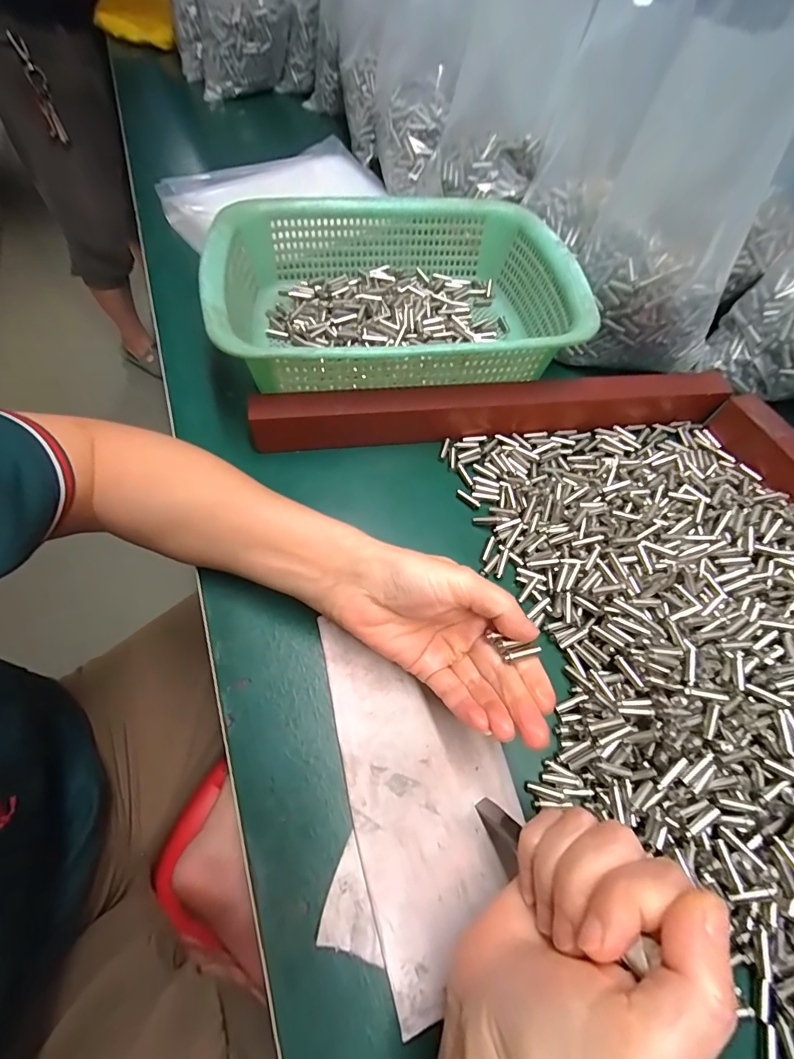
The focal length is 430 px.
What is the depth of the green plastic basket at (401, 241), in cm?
37.7
